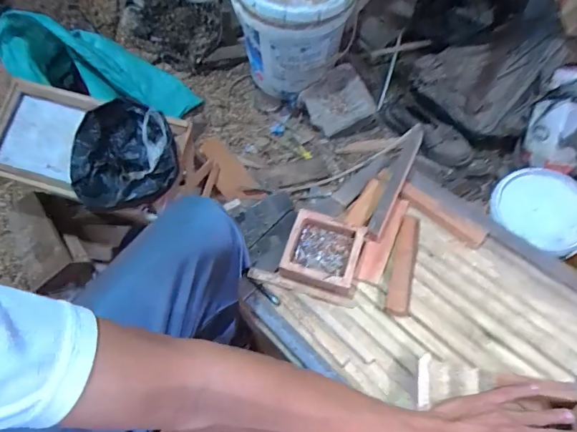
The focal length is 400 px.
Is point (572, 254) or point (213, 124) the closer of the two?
point (572, 254)

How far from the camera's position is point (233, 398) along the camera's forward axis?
0.283 metres

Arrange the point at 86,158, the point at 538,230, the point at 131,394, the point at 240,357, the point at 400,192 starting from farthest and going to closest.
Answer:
the point at 538,230 → the point at 86,158 → the point at 400,192 → the point at 240,357 → the point at 131,394

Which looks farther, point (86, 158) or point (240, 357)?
point (86, 158)

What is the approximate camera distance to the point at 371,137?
1.140 meters

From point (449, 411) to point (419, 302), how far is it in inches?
6.14

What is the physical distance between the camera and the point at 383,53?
125.9cm

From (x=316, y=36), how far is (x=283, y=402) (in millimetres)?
877

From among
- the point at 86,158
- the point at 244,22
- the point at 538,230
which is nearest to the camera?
the point at 86,158

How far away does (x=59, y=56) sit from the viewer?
1.095m

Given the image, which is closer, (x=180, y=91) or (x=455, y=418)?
(x=455, y=418)

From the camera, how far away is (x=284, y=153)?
1.115 meters

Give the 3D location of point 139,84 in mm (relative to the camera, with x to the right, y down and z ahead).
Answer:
(-420, -373, 1131)

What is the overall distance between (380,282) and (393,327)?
0.063m

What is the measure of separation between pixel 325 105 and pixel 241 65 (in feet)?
1.099

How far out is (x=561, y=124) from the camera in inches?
35.60

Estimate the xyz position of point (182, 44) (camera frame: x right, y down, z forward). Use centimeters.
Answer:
(-33.2, -53.9, 125.8)

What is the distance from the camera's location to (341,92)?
3.615 feet

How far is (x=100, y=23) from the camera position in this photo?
1.242 meters

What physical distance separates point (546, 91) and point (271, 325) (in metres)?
0.845

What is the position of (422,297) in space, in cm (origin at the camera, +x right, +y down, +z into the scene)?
(17.9, 10.9, 53.7)

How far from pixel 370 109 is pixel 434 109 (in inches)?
7.27

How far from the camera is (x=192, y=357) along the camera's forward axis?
0.926 ft
